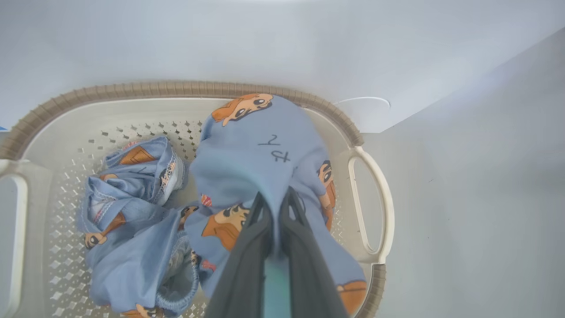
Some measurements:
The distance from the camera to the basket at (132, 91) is 166 millimetres.
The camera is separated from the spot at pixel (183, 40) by 141 millimetres.
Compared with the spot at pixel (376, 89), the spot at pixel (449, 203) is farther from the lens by 179 millimetres.
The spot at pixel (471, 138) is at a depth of 529 millimetres.
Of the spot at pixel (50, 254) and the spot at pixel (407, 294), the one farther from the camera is the spot at pixel (407, 294).
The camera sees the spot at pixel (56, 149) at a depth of 175 millimetres.
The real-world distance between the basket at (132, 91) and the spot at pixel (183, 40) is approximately 62 millimetres.
